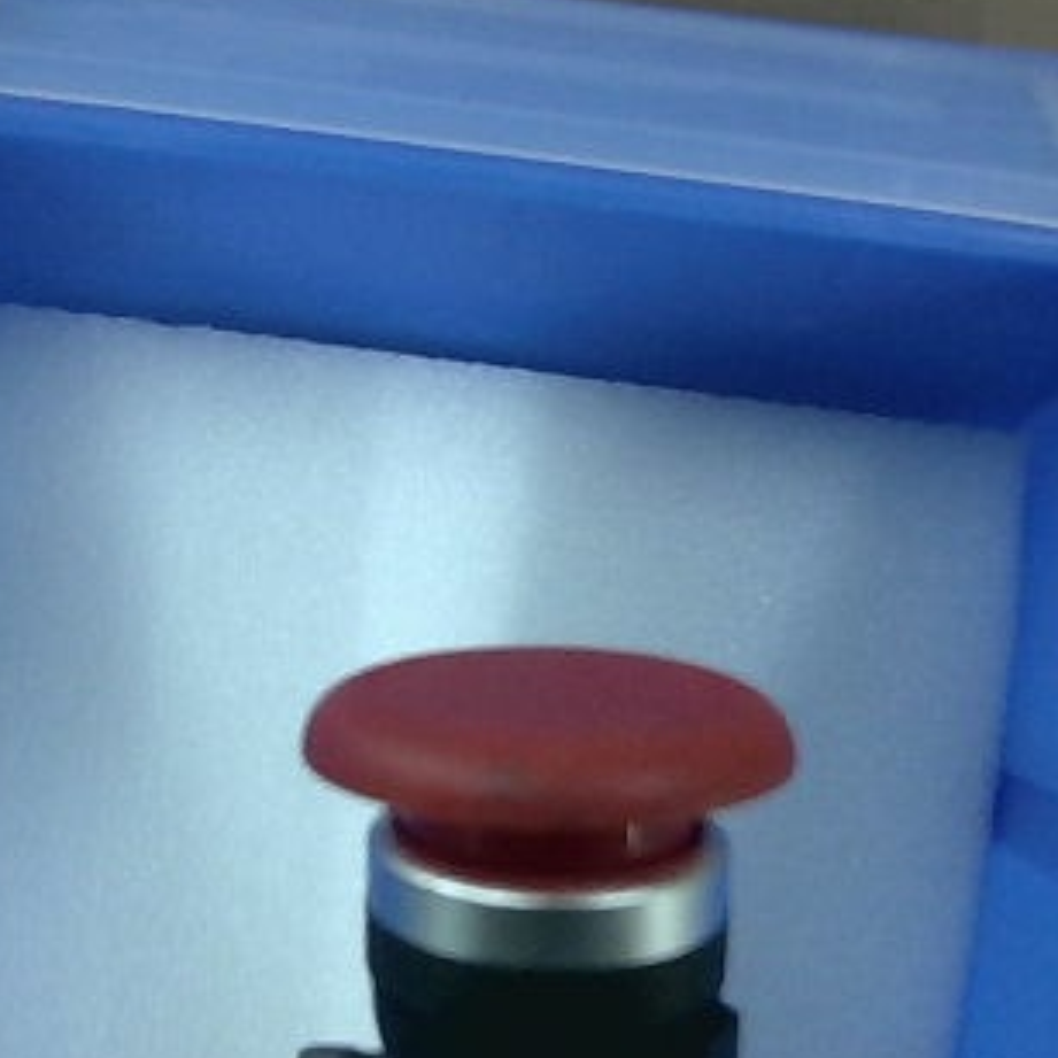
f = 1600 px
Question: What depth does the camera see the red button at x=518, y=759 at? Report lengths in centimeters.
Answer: 13.4 centimeters

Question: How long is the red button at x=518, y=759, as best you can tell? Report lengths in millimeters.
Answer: 43 millimeters

